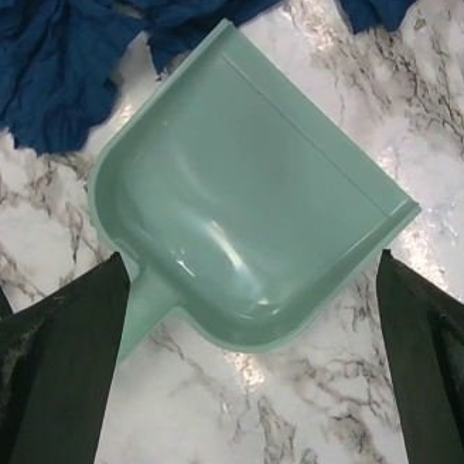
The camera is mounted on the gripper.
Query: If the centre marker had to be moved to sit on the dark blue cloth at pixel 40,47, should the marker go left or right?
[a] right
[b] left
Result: b
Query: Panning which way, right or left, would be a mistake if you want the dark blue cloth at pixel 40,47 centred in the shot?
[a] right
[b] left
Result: a
